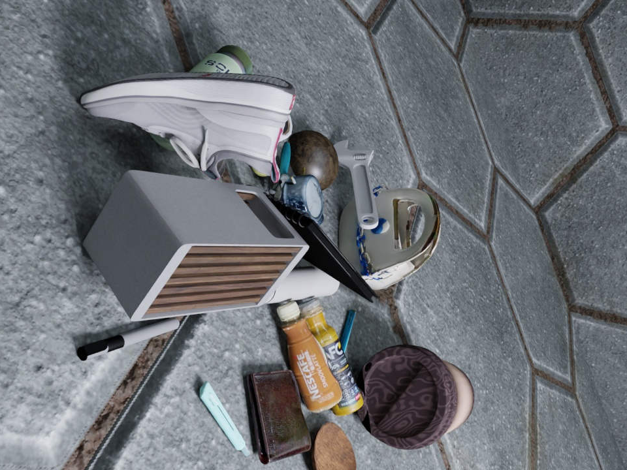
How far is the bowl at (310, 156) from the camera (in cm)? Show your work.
Edge pixels: (321, 133), (321, 189)
True size parallel to the image plane ≈ 10.6 cm
Size in the image = 189 − 133 = 56 px
Focal length ≈ 600 px
Depth = focal length × true size ÷ size in the image = 600 × 10.6 ÷ 56 = 113.6 cm
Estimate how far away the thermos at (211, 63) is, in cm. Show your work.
Edge pixels: (152, 139), (243, 50)
True size parallel to the image plane ≈ 18.9 cm
Size in the image = √((243 − 152)² + (139 − 50)²) = 127 px
Depth = focal length × true size ÷ size in the image = 600 × 18.9 ÷ 127 = 89.3 cm
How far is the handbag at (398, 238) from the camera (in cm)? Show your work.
Edge pixels: (380, 186), (379, 290)
True size parallel to the image plane ≈ 19.3 cm
Size in the image = √((380 − 379)² + (290 − 186)²) = 104 px
Depth = focal length × true size ÷ size in the image = 600 × 19.3 ÷ 104 = 111.3 cm
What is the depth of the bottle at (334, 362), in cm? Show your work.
Edge pixels: (313, 298), (350, 414)
True size parallel to the image plane ≈ 19.6 cm
Size in the image = √((350 − 313)² + (414 − 298)²) = 122 px
Depth = focal length × true size ÷ size in the image = 600 × 19.6 ÷ 122 = 96.4 cm
